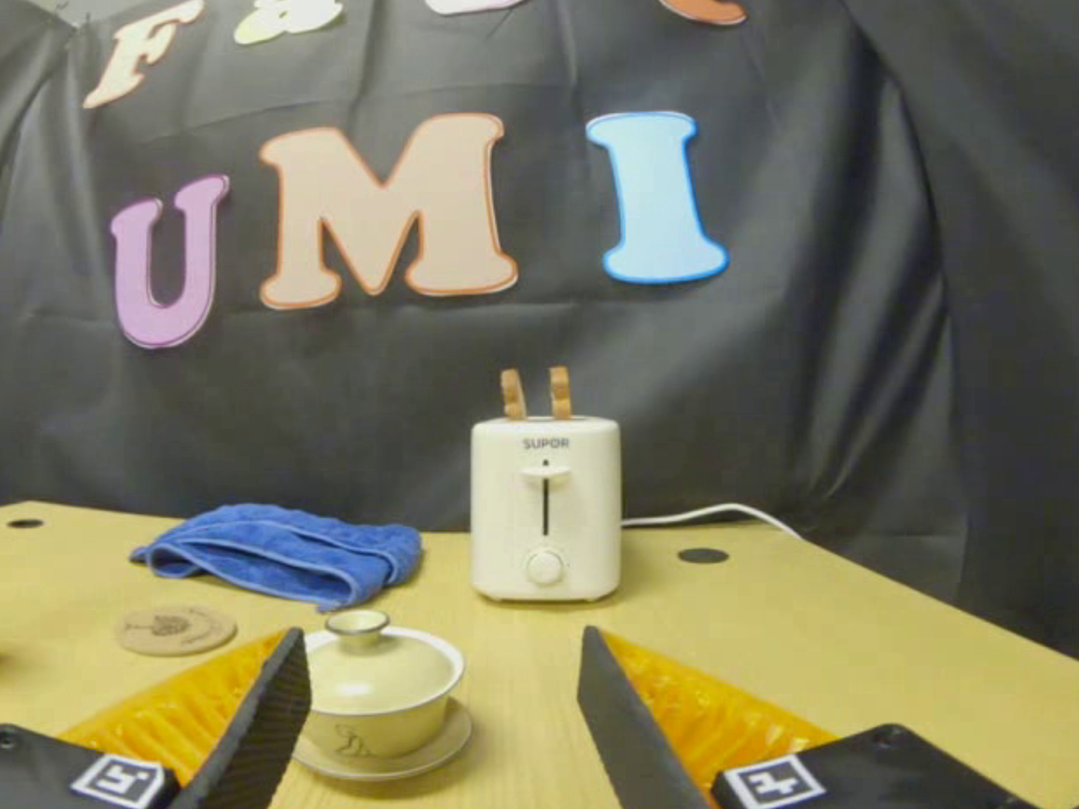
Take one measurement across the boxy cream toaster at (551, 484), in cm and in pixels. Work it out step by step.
Physical size ≈ 12.3 cm
Edges: (471, 484), (621, 484)
Size in pixels = 621 − 471 = 150 px
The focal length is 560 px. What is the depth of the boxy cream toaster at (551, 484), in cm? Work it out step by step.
Distance from the camera = focal length × physical size / size in pixels = 560 × 12.3 / 150 = 45.9 cm
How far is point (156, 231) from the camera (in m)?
0.794
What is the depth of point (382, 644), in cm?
22.1
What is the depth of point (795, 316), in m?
0.620
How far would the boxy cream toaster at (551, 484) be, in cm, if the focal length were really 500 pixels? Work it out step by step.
Distance from the camera = focal length × physical size / size in pixels = 500 × 12.3 / 150 = 41.0 cm
